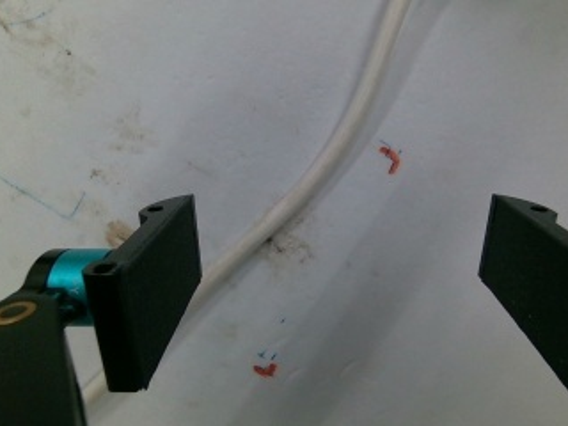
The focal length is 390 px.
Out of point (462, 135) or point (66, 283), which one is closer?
point (66, 283)

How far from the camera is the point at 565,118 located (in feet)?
0.462

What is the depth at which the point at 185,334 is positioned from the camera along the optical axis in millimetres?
159

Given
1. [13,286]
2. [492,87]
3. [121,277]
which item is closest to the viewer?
[121,277]

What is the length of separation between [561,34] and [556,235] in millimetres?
110

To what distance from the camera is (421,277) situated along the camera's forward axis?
0.147 m

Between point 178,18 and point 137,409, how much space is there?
16.2cm

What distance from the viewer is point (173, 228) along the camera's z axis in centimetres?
9.4

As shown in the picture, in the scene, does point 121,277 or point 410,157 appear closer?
point 121,277

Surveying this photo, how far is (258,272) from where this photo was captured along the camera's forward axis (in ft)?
0.511

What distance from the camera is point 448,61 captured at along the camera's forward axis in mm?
147

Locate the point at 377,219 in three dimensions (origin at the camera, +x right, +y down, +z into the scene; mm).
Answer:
(37, 2, 150)

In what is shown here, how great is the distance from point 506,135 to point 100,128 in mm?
164

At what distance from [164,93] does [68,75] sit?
4.3 centimetres

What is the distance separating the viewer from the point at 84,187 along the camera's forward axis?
166mm

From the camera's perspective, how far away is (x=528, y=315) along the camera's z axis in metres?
0.085

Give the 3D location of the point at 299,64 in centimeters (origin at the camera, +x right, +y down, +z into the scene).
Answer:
(0.6, -5.9, 15.4)

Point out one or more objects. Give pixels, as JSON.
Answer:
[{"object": "cable", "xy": [322, 167]}]
